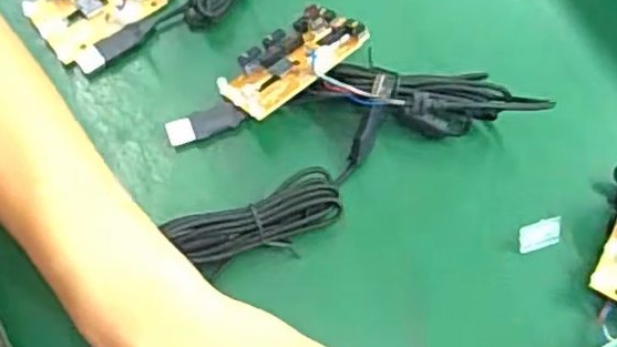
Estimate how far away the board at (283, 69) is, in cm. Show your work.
Opposite edges: (238, 109), (352, 18)
Real size: about 7.9 cm
Size in the image = sqrt((352 - 238)^2 + (109 - 18)^2) = 146 px
Focal length: about 710 px
Depth = focal length * real size / size in the image = 710 * 7.9 / 146 = 38.4 cm
